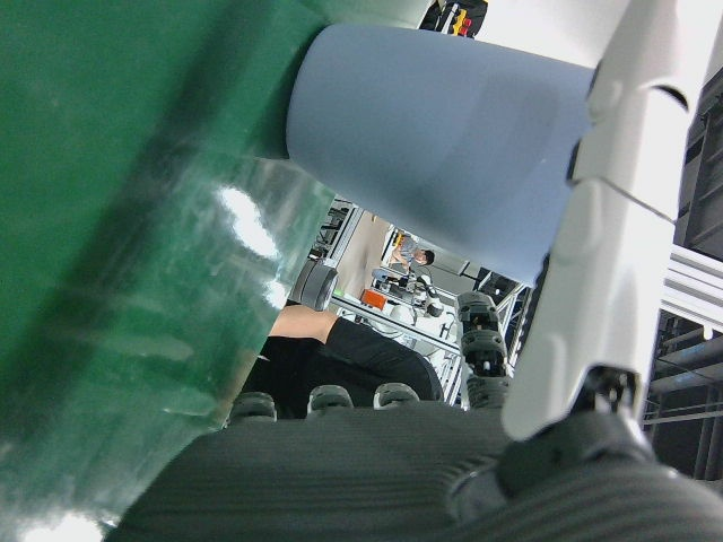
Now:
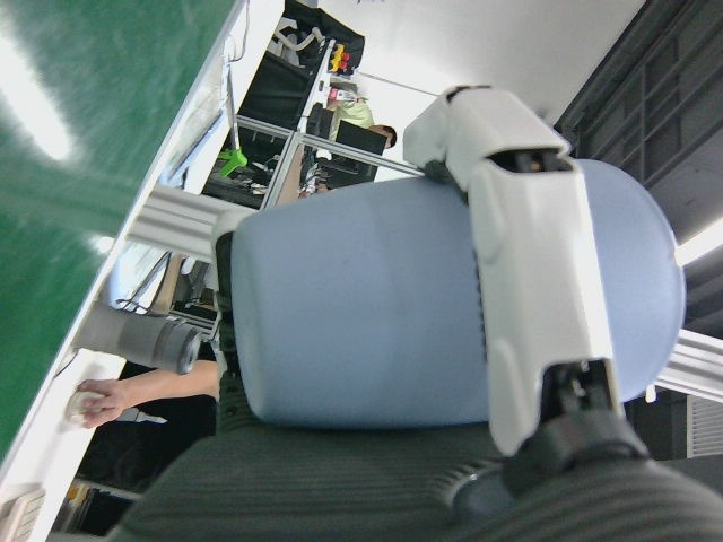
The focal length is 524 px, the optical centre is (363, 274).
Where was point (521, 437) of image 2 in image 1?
on the gripper
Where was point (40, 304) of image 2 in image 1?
[314, 194]
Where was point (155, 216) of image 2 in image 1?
hidden
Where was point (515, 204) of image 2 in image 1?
moved
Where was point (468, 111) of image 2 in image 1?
moved
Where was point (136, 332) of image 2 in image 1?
hidden
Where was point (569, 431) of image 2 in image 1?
on the gripper
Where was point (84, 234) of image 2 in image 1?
hidden
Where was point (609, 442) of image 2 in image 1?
on the gripper
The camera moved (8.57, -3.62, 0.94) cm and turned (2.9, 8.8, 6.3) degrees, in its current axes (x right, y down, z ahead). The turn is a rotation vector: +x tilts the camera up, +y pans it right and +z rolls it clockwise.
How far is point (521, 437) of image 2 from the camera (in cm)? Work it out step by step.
Same point in image 1: it moves with the camera, so can't triangulate
Estimated depth ~ 7.5 cm
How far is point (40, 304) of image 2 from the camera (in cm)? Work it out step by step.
Same point in image 1: (314, 194)
Lens distortion: small
Without the rotation = (314, 194) rotated by (-2.9, -8.8, -6.3) degrees = (224, 230)
Disparity in x = 224 - 40 = 184 px
Pixels from centre = 224 - 363 = -139 px
Depth = (focal length * move right - pixels from centre * move ahead) / disparity = (524 * 8.57 - (-139) * 0.94) / 184 = (4490.68 - (-130.66)) / 184 = 4621.34 / 184 = 25.1 cm
